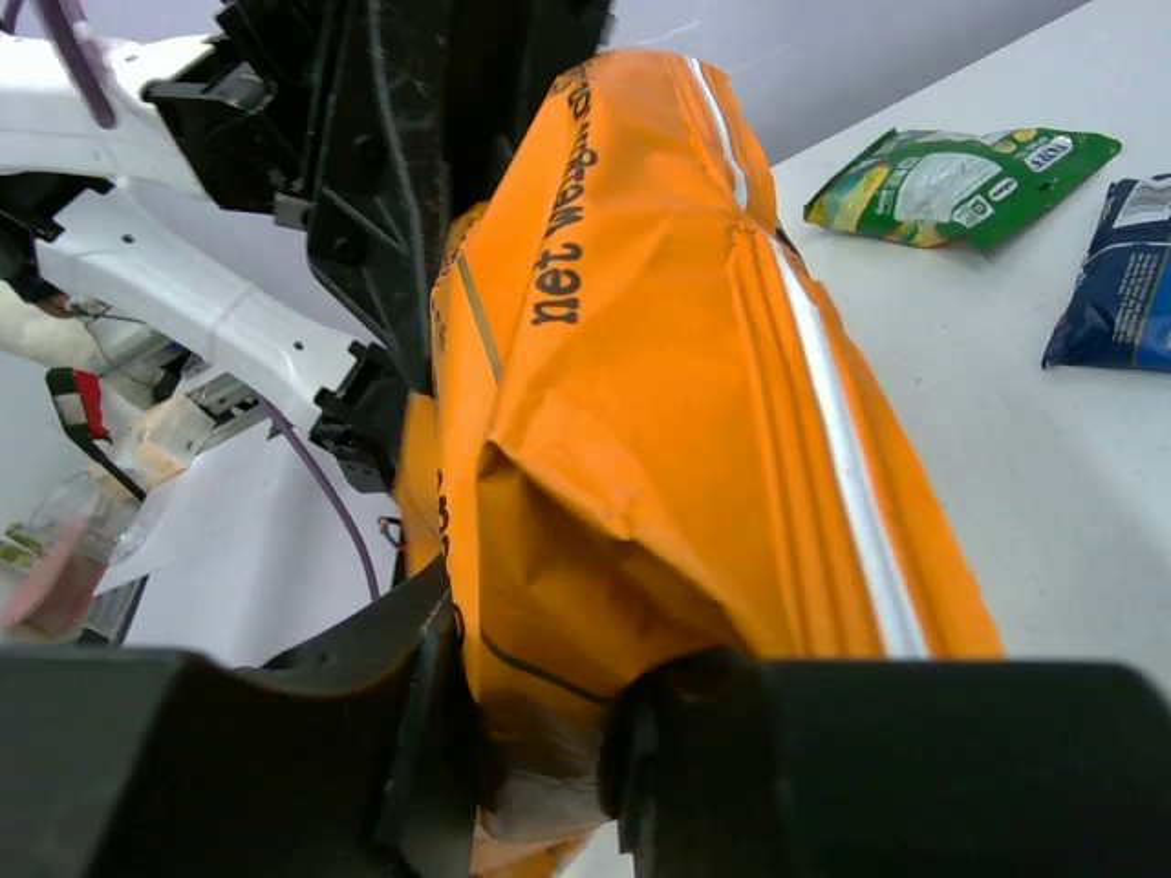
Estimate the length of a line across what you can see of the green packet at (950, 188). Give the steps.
Physical size ≈ 17.4 cm
Edge pixels: (820, 191), (1074, 187)
Size in pixels = √((1074 - 820)² + (191 - 187)²) = 254 px
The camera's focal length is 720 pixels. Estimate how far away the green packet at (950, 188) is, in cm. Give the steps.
Depth = focal length · physical size / size in pixels = 720 · 17.4 / 254 = 49.3 cm
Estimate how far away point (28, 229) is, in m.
0.42
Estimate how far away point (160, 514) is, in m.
0.92
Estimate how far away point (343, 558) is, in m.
0.65
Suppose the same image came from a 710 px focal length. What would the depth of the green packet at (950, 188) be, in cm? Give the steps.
Depth = focal length · physical size / size in pixels = 710 · 17.4 / 254 = 48.6 cm
